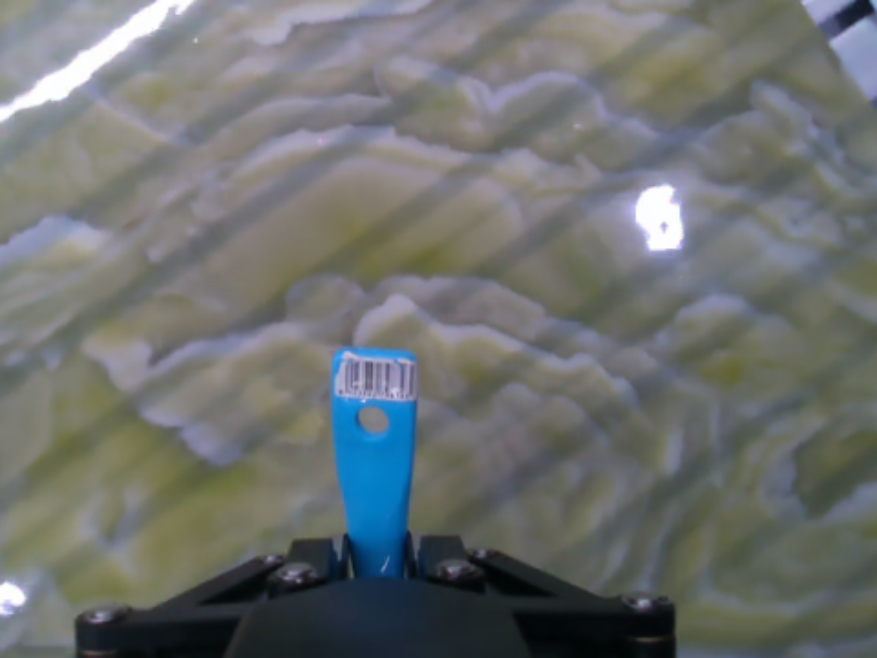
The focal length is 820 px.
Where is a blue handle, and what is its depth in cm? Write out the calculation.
Pixel: (373, 373)
Opposite edges: (337, 462), (412, 462)
Size in pixels = 412 - 337 = 75 px
Actual size ~ 1.4 cm
Depth = focal length * actual size / size in pixels = 820 * 1.4 / 75 = 15.3 cm
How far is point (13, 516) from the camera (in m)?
0.348
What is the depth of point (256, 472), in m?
0.350
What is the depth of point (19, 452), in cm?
34.9
